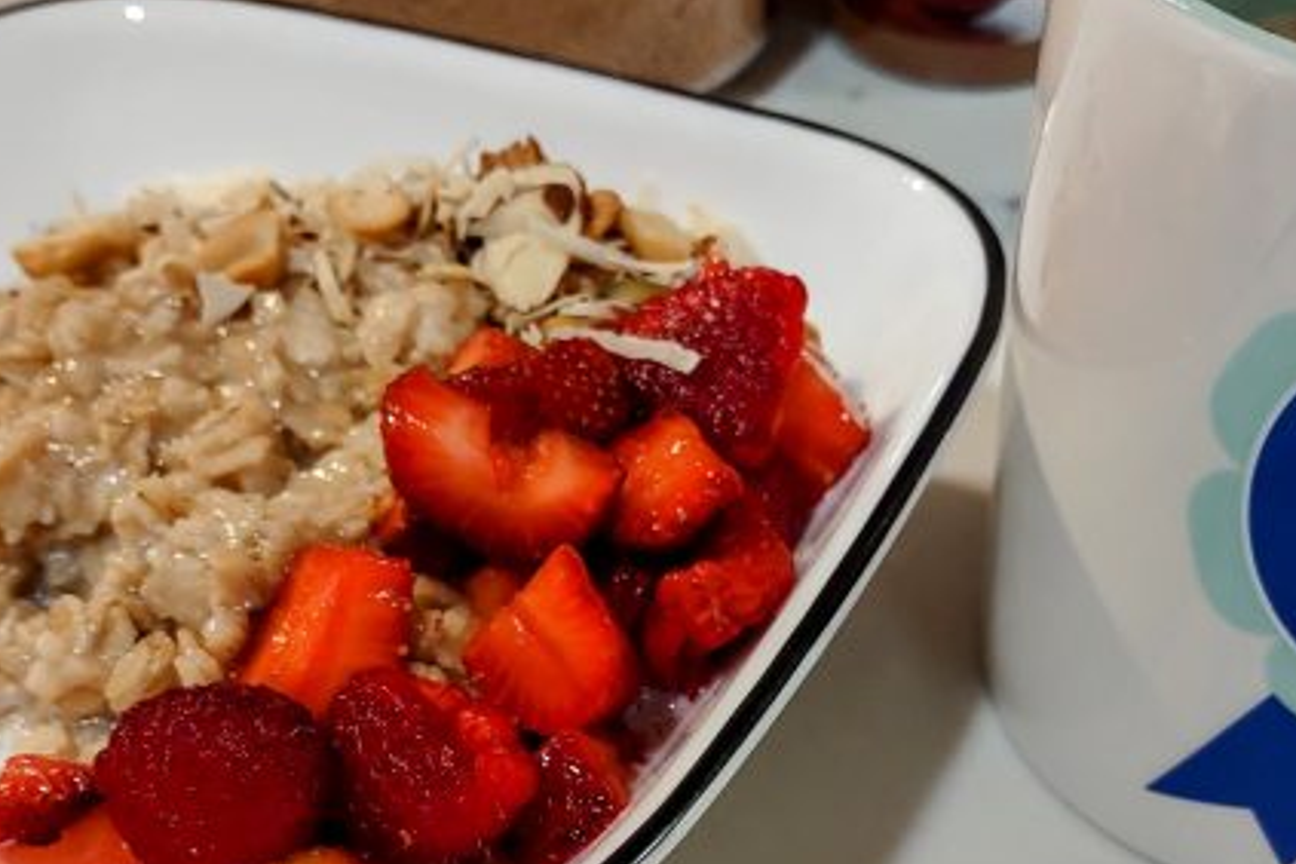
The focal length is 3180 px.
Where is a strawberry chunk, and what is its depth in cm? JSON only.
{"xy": [212, 782], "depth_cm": 37.1}
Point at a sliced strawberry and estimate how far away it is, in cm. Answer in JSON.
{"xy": [491, 473], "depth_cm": 40.8}
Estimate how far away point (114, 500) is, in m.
0.440
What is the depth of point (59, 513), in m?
0.440
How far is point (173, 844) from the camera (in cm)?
37.3
